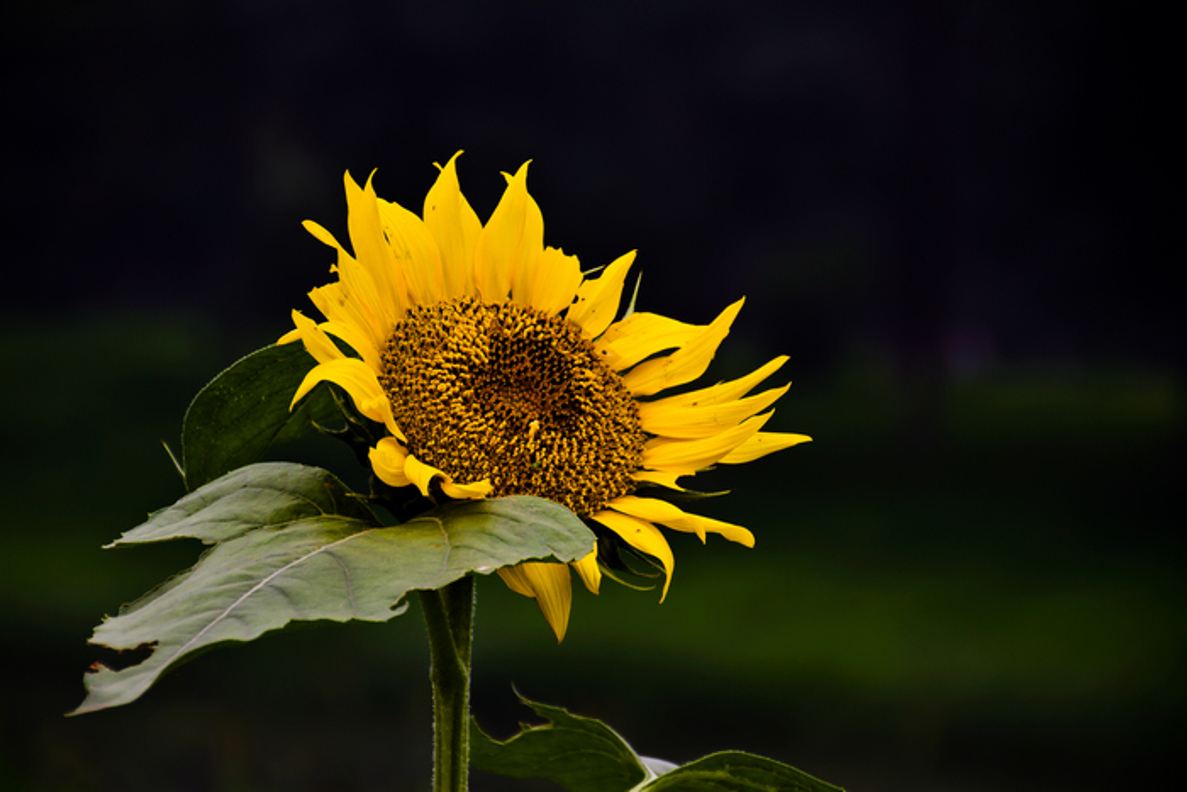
Q: How far is the yellow petal at (x=702, y=416) from me, looking through this camera?
A: 0.623 m.
Q: Report the point-to-point distance between the point at (x=480, y=285) and the point at (x=294, y=587).
A: 0.168 m.
Q: Distance between the flower disc florets at (x=512, y=402) and the large green leaf at (x=309, y=565) please
A: 0.124 m.
Q: Find the distance between the flower disc florets and the camera.
A: 0.594 m.
Q: The large green leaf at (x=309, y=565) is how far from the camera?
A: 0.495 m.
Q: Of the sunflower and the point at (x=294, y=587), which one is farther from the camera?
A: The sunflower.
